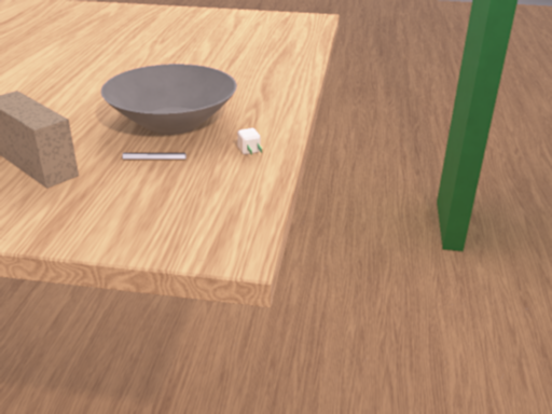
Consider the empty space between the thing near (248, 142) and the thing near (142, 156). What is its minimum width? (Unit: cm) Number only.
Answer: 7
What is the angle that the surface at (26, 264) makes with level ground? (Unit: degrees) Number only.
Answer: 90
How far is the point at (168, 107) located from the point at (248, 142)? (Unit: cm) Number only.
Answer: 17
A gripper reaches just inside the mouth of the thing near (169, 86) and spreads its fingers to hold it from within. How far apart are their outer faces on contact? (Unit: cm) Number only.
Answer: 17
